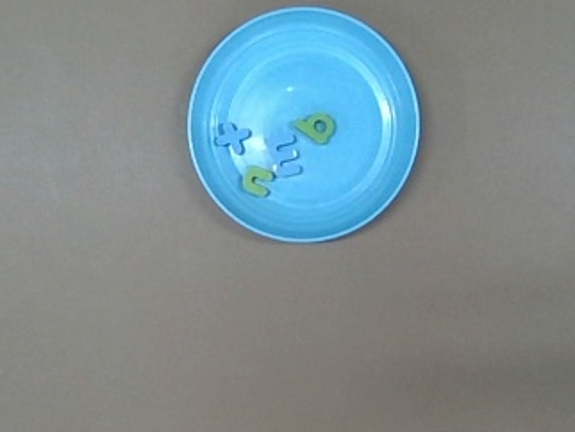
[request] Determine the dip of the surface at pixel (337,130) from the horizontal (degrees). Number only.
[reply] 1
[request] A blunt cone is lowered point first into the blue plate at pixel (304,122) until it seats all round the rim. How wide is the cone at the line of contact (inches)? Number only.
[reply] 7
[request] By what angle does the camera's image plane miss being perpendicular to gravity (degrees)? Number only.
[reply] 2
